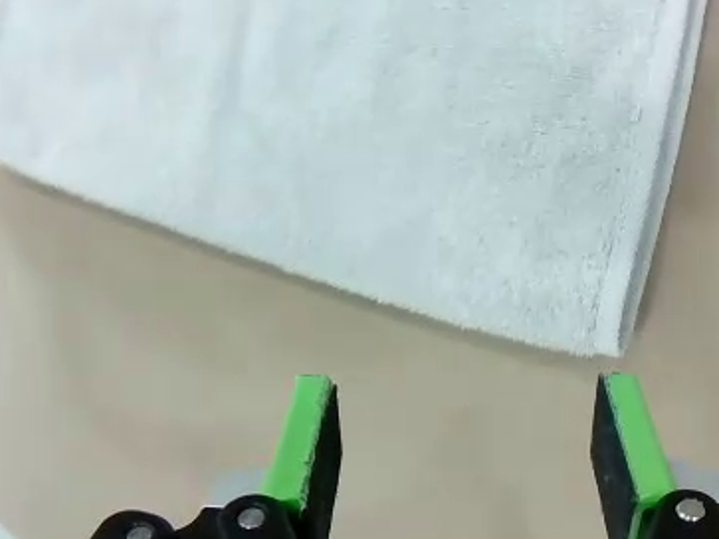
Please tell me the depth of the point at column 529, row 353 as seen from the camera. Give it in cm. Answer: 23.8 centimeters, roughly.
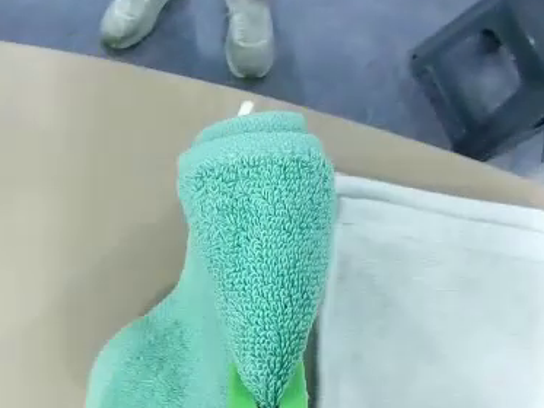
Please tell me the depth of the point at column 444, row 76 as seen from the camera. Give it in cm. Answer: 126.7 centimeters, roughly.
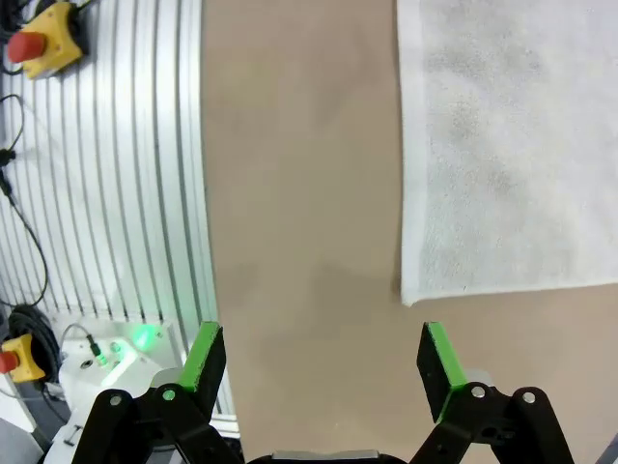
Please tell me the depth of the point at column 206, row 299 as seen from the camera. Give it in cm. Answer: 43.6 centimeters, roughly.
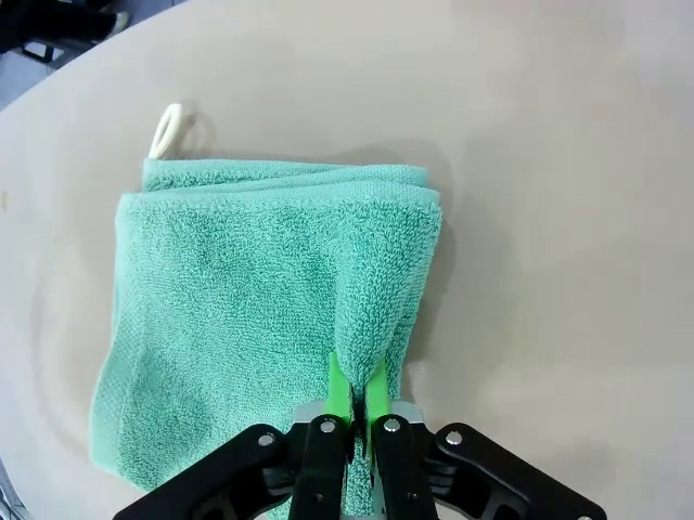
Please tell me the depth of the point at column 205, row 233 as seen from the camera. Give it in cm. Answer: 15.4 centimeters, roughly.
